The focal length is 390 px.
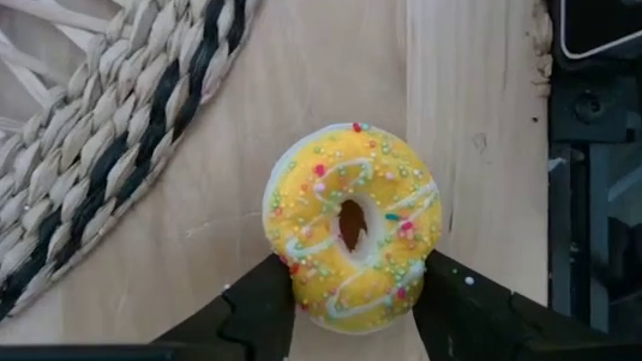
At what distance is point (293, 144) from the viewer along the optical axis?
0.106 metres

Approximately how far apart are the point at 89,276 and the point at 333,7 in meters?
0.097

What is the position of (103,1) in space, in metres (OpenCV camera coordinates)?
(-0.056, -0.046, 0.099)

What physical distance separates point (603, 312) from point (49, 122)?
156 millimetres

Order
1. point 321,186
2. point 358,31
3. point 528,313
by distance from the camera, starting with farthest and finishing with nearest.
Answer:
point 358,31 → point 321,186 → point 528,313

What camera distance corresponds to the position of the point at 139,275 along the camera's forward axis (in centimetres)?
10.0

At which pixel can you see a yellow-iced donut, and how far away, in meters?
(352, 226), 0.094 meters

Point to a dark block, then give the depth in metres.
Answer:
(622, 126), 0.103 metres

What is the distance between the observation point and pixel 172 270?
10.1 centimetres

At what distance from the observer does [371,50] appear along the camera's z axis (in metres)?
0.109

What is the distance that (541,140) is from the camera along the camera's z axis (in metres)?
0.114

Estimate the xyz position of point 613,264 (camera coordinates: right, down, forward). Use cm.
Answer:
(8.1, 2.3, 10.7)

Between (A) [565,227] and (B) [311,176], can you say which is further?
(A) [565,227]

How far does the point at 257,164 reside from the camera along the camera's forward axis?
104 mm

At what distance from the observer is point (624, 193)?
0.105 m

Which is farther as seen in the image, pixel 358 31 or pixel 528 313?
pixel 358 31

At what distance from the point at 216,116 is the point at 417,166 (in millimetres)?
54

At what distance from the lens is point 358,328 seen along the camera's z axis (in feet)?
0.291

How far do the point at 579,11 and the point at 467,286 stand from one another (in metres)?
0.076
